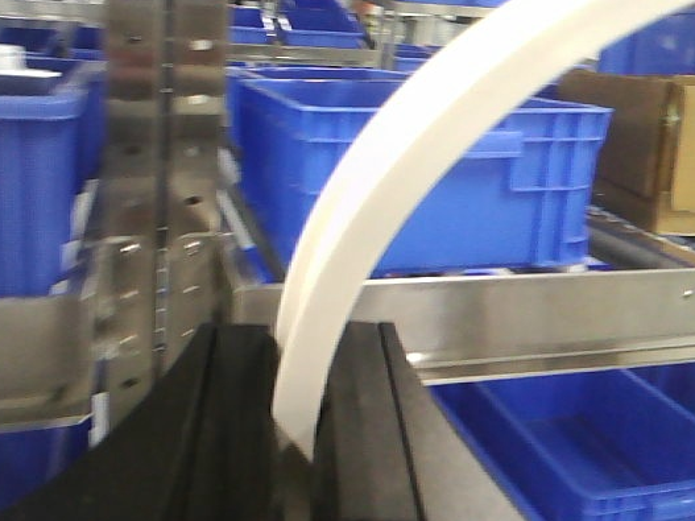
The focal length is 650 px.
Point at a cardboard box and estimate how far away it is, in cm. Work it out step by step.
Position in the image: (658, 177)
Edges: (640, 77), (640, 226)
Size in the image = 226 - 77 = 149 px
True size ≈ 19.5 cm
Depth = focal length · true size / size in the image = 650 · 19.5 / 149 = 85.1 cm
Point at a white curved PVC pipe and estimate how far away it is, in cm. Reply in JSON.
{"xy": [596, 1], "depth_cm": 8.3}
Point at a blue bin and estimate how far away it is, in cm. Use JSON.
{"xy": [508, 209], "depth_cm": 65.5}
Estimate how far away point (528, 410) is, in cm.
128.3
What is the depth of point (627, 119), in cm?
88.2
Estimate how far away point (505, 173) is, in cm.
65.7
